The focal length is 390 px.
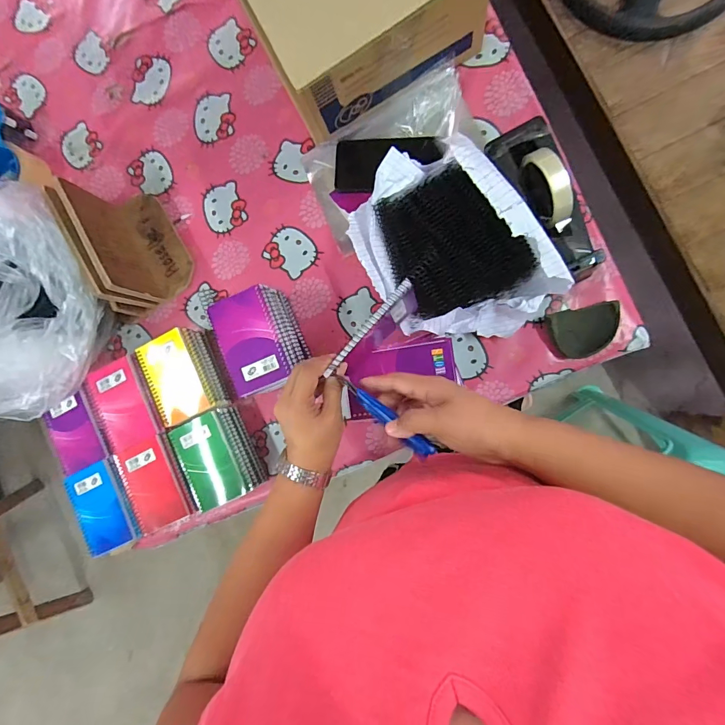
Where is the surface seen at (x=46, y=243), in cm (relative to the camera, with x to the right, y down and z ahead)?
(-42.5, -16.0, 52.1)

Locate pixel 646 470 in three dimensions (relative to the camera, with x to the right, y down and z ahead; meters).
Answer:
(0.205, 0.078, 0.280)

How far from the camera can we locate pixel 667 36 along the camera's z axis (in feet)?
2.67

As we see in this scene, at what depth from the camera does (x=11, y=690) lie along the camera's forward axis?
1399mm

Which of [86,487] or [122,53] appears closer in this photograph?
[86,487]

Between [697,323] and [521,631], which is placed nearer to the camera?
[521,631]

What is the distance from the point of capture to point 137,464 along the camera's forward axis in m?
0.59

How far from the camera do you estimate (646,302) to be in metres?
1.19

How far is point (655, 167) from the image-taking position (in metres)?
0.83

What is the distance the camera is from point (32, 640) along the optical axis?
1.36 meters

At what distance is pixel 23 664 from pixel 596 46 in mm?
2525

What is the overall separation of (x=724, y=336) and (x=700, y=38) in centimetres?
62.5

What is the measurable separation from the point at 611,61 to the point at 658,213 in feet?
1.14

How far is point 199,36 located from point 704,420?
54.95 inches

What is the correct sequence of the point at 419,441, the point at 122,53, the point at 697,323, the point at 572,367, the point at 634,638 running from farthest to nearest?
the point at 697,323, the point at 122,53, the point at 572,367, the point at 419,441, the point at 634,638

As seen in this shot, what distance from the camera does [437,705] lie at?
168 millimetres

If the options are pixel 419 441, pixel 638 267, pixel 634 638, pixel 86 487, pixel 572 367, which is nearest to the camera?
pixel 634 638

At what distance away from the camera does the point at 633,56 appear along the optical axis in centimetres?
83.3

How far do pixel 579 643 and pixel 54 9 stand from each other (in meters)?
1.12

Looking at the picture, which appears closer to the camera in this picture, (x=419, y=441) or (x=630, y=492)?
(x=630, y=492)

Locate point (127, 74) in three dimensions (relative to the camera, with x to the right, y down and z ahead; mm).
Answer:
(-402, -492, 663)

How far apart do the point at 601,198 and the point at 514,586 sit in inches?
52.56

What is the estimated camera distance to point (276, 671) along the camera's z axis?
20.1 centimetres
